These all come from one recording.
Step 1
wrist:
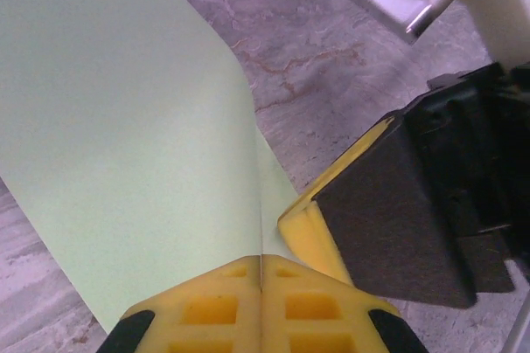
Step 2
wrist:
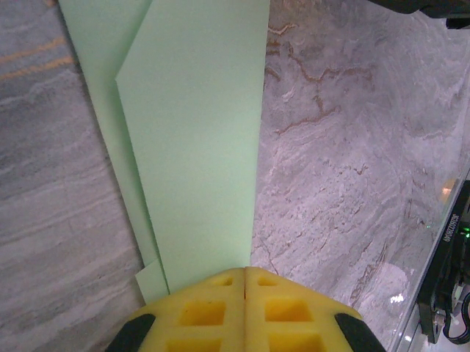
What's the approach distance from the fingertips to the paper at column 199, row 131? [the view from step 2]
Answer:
0.7cm
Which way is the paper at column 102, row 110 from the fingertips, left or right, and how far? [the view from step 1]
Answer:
left by 6.3cm
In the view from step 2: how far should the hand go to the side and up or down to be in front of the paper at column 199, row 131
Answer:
left by 1.2cm, up by 4.9cm
